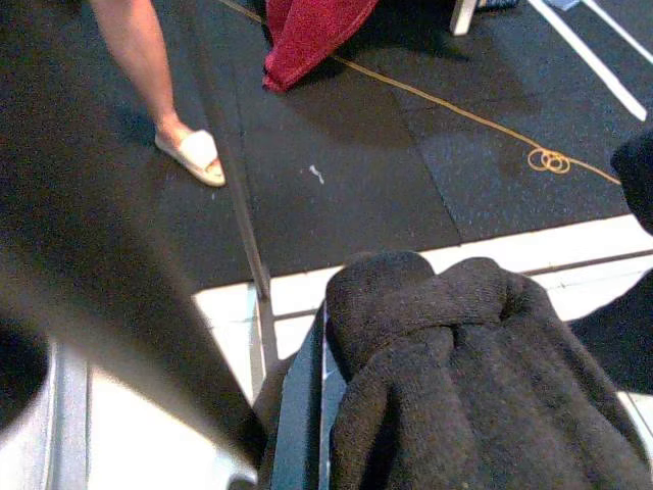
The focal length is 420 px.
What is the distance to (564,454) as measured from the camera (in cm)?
6.2

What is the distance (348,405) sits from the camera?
0.066 metres

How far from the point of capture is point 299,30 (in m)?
1.064

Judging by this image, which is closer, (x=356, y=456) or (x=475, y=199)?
(x=356, y=456)

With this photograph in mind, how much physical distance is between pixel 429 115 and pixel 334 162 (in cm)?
31.9

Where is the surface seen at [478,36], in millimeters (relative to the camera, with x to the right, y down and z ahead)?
(482, -679, 1341)

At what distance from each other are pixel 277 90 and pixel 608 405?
3.964 ft

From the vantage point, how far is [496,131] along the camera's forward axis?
1121 mm

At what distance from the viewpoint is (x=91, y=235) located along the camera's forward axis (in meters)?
0.060

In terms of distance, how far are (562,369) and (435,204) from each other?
0.945 metres

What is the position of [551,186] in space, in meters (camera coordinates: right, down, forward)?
(0.553, -0.145, 1.029)

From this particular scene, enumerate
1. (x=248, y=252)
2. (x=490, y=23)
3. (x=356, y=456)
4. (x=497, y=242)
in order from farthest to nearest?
(x=490, y=23) > (x=497, y=242) > (x=248, y=252) > (x=356, y=456)

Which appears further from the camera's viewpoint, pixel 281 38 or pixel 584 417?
pixel 281 38

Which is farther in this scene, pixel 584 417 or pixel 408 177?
pixel 408 177

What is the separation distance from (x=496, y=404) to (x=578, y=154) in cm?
122.8

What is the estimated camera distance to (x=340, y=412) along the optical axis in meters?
0.067

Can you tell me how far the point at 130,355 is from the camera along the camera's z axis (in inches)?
2.66

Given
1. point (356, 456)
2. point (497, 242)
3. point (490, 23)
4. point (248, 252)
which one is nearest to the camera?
point (356, 456)

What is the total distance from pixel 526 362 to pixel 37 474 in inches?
19.98

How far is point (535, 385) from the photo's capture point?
7.0 centimetres

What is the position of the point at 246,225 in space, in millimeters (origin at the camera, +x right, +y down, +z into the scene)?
(-109, -25, 538)

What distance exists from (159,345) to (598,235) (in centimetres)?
110.9

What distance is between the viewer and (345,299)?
0.280 ft
